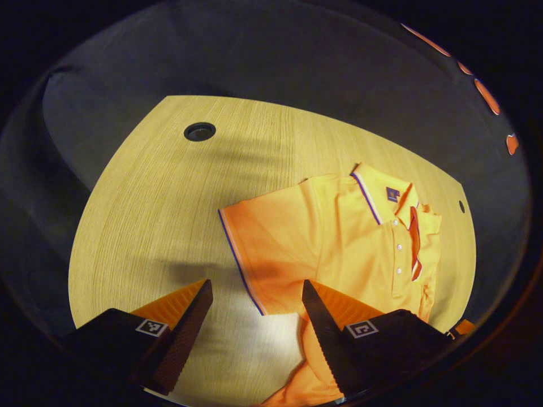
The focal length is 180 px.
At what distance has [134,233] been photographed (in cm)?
18.2

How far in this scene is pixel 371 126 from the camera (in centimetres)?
36.5

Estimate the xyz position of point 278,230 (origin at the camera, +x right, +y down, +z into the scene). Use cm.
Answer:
(0.9, 3.9, 22.2)

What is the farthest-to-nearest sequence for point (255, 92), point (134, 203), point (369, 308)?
point (255, 92) > point (134, 203) > point (369, 308)

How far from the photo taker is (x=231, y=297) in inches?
6.98

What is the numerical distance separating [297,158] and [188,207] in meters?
0.18

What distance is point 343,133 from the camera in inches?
13.51

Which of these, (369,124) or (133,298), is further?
(369,124)

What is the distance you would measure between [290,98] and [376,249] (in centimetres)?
36.3

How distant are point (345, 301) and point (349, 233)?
139 mm

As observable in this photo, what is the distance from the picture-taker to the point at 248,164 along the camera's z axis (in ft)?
0.85

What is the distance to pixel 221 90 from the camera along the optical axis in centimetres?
31.1

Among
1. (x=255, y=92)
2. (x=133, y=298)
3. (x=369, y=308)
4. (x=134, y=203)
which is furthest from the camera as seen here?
(x=255, y=92)

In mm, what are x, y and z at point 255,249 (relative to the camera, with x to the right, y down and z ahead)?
(-19, 61, 206)

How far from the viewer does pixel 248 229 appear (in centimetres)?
21.5

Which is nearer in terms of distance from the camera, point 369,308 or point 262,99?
point 369,308

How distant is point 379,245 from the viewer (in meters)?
0.23

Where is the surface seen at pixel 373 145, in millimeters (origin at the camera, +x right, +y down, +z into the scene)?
(237, -151, 351)

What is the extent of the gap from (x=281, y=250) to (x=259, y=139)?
0.20 metres

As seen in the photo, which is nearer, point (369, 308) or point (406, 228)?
point (369, 308)

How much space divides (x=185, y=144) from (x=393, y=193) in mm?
384

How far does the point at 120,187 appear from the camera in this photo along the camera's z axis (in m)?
0.20

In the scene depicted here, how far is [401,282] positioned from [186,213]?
1.146ft
